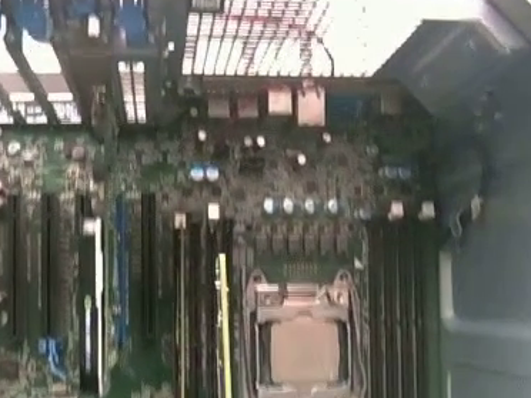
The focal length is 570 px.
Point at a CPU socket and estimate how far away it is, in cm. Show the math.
Position in the image: (297, 333)
Endpoints: (244, 352), (354, 349)
Size in the image = sqrt((354 - 244)^2 + (352 - 349)^2) = 110 px
Physical size: about 6.9 cm
Depth = focal length * physical size / size in the image = 570 * 6.9 / 110 = 35.8 cm
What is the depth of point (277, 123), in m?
0.352
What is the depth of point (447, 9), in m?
0.233
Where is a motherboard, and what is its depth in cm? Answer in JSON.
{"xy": [160, 324], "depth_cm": 35.4}
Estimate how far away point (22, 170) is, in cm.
35.3
